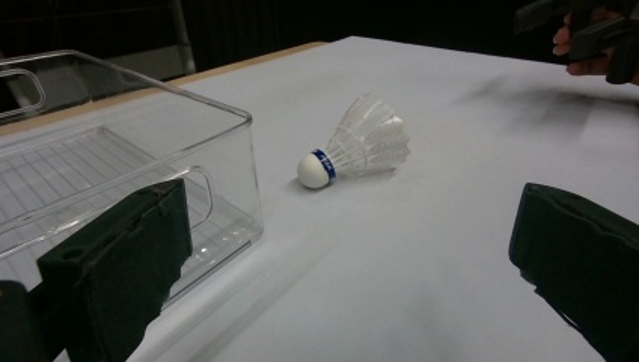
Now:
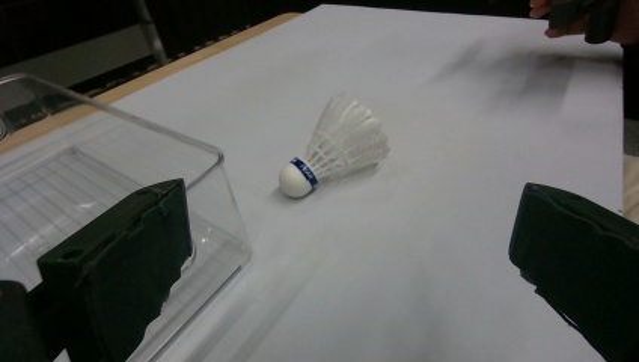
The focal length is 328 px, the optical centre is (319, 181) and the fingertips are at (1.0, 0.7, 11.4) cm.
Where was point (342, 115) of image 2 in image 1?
[367, 112]
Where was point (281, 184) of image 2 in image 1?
[299, 174]
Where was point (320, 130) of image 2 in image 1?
[343, 126]
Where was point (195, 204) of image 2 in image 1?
[214, 170]
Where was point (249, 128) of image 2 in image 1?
[272, 127]
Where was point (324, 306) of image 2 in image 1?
[330, 288]
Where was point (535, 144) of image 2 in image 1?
[554, 165]
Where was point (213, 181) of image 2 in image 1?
[237, 140]
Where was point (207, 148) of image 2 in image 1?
[236, 111]
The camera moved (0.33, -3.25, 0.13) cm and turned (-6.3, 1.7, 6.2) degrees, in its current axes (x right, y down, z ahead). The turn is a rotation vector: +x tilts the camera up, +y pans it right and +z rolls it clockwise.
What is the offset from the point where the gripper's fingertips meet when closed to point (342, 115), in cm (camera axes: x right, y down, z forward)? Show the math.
Match in image 1: (367, 112)
Lens distortion: small
With the camera's turn undone = (367, 112) rotated by (6.3, -1.7, -6.2) degrees = (349, 69)
Disparity in y = 69 - 115 = -46 px
Pixels from centre = 69 - 181 = -112 px
Depth = (focal length * move down - pixels from centre * move ahead) / disparity = (328 * (-3.25) - (-112) * 0.13) / (-46) = (-1066 - (-14.56)) / (-46) = -1051.44 / (-46) = 22.9 cm
Right of the camera = (x - centre x) * depth / focal length = (342 - 319) * 22.9 / 328 = 1.6 cm
Down from the camera = (y - centre y) * depth / focal length = (115 - 181) * 22.9 / 328 = -4.6 cm
From the fingertips = (right, down, depth) - fingertips = (1.6, -4.6, 22.9) - (1.0, 0.7, 11.4) = (0.6, -5.3, 11.5) cm
Between the fingers? no
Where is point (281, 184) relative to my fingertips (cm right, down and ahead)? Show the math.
Match in image 1: (299, 174)
Lens distortion: small
With the camera's turn undone = (299, 174) rotated by (6.3, -1.7, -6.2) degrees = (286, 140)
Disparity in y = 140 - 184 = -44 px
Pixels from centre = 140 - 181 = -41 px
Depth = (focal length * move down - pixels from centre * move ahead) / disparity = (328 * (-3.25) - (-41) * 0.13) / (-44) = (-1066 - (-5.33)) / (-44) = -1060.67 / (-44) = 24.1 cm
Right of the camera = (x - centre x) * depth / focal length = (281 - 319) * 24.1 / 328 = -2.8 cm
Down from the camera = (y - centre y) * depth / focal length = (184 - 181) * 24.1 / 328 = 0.2 cm
From the fingertips = (right, down, depth) - fingertips = (-2.8, 0.2, 24.1) - (1.0, 0.7, 11.4) = (-3.8, -0.5, 12.7) cm
Between the fingers? no
